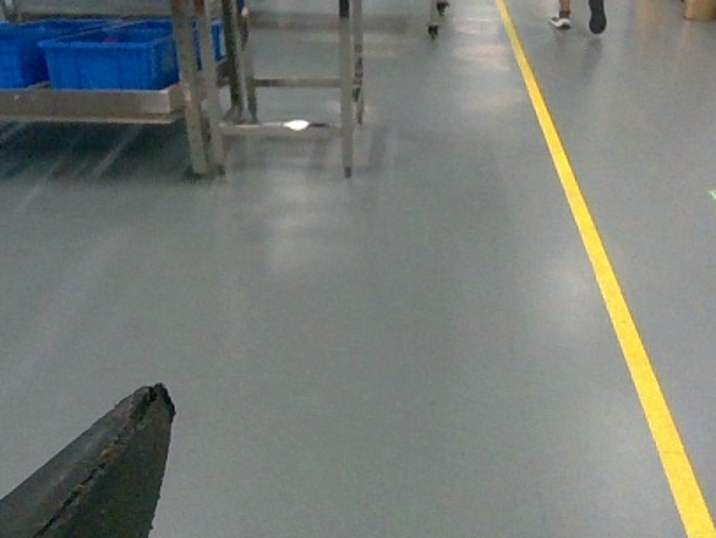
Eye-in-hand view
Q1. The point at column 2, row 503 or the point at column 198, row 127, which one's closer?
A1. The point at column 2, row 503

Q2. The point at column 595, row 265 is less than 5 m from camera, true? (Y/N)
A2. Y

Q3. Depth-wise, which is further back, the point at column 11, row 528 or the point at column 152, row 103?
A3. The point at column 152, row 103

Q4. Order the point at column 9, row 71 and the point at column 651, row 429 by distance to the camera: which is closest?
A4. The point at column 651, row 429

Q5. Work out how far the point at column 2, row 503 is from the point at column 9, row 71. In metres, please. Round it.
A5. 2.6 m

